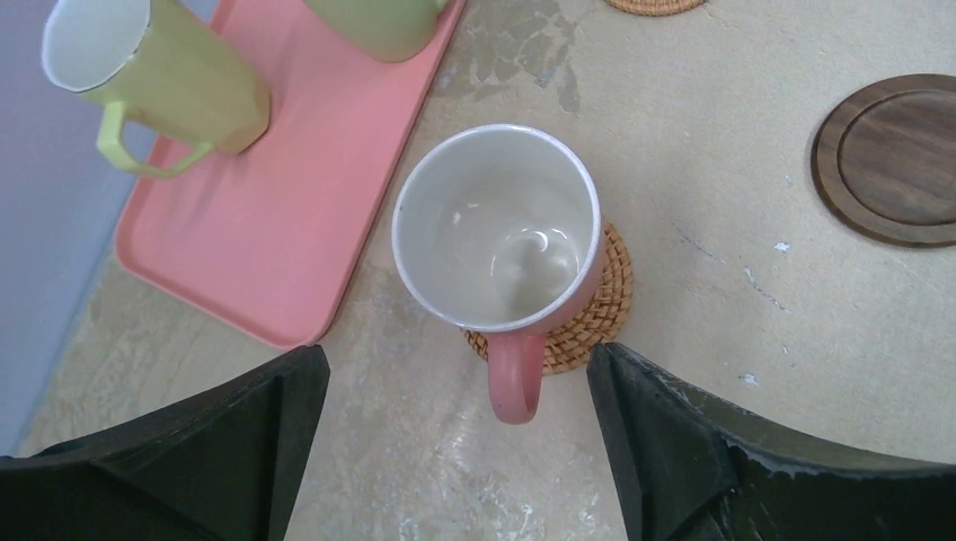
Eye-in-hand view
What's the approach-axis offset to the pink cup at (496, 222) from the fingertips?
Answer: Only counting the approach direction, the pink cup at (496, 222) is forward of the fingertip plane by 12.1 centimeters.
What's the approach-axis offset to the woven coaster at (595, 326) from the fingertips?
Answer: Only counting the approach direction, the woven coaster at (595, 326) is forward of the fingertip plane by 7.8 centimeters.
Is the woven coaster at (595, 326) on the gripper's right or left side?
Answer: Relative to the end effector, the woven coaster at (595, 326) falls on the right.
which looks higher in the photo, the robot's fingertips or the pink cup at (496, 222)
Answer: In the photo, the pink cup at (496, 222) appears higher than the robot's fingertips.
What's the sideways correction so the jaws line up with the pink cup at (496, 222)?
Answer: Seen from the wrist camera, the pink cup at (496, 222) is offset from the fingertips by 1.4 centimeters to the right.
